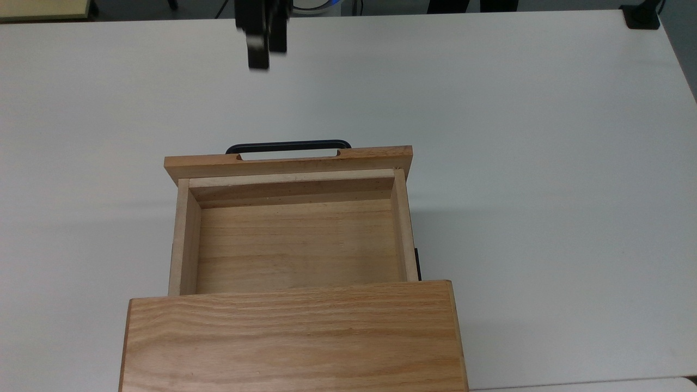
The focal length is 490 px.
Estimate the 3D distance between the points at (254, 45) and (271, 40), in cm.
8.9
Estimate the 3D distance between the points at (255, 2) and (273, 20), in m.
0.114
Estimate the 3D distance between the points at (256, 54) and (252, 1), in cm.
5.7
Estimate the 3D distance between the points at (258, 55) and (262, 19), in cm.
4.0
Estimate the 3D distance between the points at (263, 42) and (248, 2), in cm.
4.8
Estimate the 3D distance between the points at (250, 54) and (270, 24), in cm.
9.1
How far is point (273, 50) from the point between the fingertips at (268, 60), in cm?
3.9
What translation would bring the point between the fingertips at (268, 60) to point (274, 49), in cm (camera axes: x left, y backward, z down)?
-0.2, -3.2, -2.3
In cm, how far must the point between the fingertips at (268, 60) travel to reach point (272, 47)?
3.9
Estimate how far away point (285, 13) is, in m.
0.567
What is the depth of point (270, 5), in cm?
49.4
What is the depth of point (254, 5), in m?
0.466
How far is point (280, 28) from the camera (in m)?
0.578
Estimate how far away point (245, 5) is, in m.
0.496
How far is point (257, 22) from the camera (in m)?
0.473
